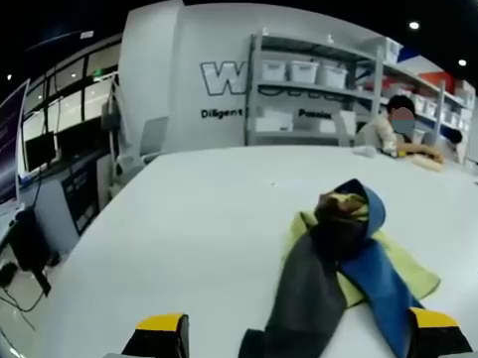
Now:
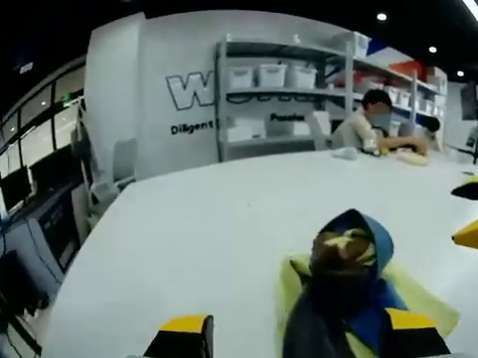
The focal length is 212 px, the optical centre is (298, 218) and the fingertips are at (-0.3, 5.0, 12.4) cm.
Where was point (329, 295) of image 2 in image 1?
[328, 237]
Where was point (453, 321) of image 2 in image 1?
[433, 285]
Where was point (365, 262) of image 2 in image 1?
[359, 217]
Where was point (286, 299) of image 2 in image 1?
[293, 239]
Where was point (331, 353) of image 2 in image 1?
[322, 285]
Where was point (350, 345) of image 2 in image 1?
[339, 282]
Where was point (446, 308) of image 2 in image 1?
[429, 275]
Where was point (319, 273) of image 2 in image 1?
[322, 217]
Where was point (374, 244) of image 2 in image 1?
[367, 206]
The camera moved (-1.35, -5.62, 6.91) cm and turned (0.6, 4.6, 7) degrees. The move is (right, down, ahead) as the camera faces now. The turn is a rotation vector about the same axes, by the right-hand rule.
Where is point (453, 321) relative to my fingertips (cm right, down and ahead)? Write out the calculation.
Match in image 1: (433, 285)
Lens distortion: too large to triangulate
Depth ≈ 19.4 cm
Right of the camera ≈ 20.1 cm
Down from the camera ≈ 13.4 cm
From the fingertips = (right, down, depth) − fingertips = (20.1, 13.4, 19.4) − (-0.3, 5.0, 12.4) = (20.4, 8.4, 7.0) cm
If I closed now, would that point be between the fingertips? no
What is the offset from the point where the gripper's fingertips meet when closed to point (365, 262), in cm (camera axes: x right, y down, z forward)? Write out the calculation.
Match in image 1: (359, 217)
Lens distortion: small
With the camera's turn undone = (359, 217) rotated by (-0.6, -4.6, -7) degrees = (341, 213)
Parallax in y = 213 − 262 = -49 px
Pixels from centre = 213 − 218 = -5 px
Depth = (focal length × move down − pixels from centre × move ahead) / parallax = (212 × (-5.62) − (-5) × 6.91) / (-49) = (-1191.44 − (-34.55)) / (-49) = -1156.89 / (-49) = 23.6 cm
Right of the camera ≈ 7.8 cm
Down from the camera ≈ 5.2 cm
From the fingertips = (right, down, depth) − fingertips = (7.8, 5.2, 23.6) − (-0.3, 5.0, 12.4) = (8.1, 0.2, 11.2) cm
If I closed now, would that point be between the fingertips? no
